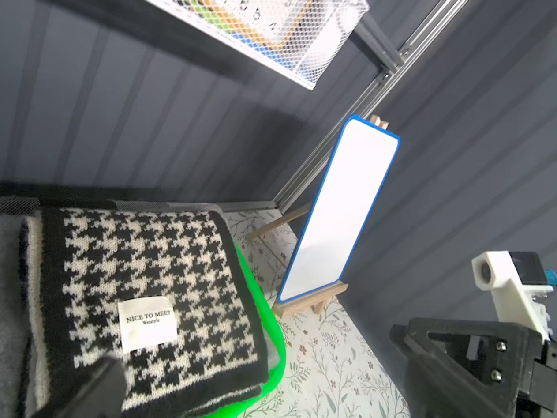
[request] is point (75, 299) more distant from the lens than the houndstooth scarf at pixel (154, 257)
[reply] no
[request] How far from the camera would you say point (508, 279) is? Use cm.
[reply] 27.4 centimetres
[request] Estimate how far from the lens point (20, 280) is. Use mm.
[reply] 240 millimetres
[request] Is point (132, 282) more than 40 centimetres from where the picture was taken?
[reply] no
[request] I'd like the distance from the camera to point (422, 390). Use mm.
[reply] 90 millimetres
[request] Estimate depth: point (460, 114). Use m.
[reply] 0.638 metres
